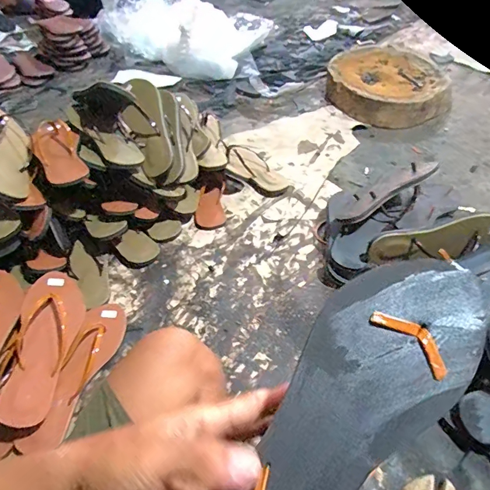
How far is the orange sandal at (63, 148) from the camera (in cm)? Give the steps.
Endpoints: (47, 121), (67, 185)
Real size ≈ 12.8 cm
Apparent size = √((67 - 47)² + (185 - 121)²) = 67 px
Focal length ≈ 390 px
Depth = focal length · real size / apparent size = 390 · 12.8 / 67 = 74.5 cm
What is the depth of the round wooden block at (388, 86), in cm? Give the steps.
Endpoints: (326, 85), (450, 85)
Real size ≈ 39.0 cm
Apparent size = 450 - 326 = 124 px
Depth = focal length · real size / apparent size = 390 · 39.0 / 124 = 122.7 cm
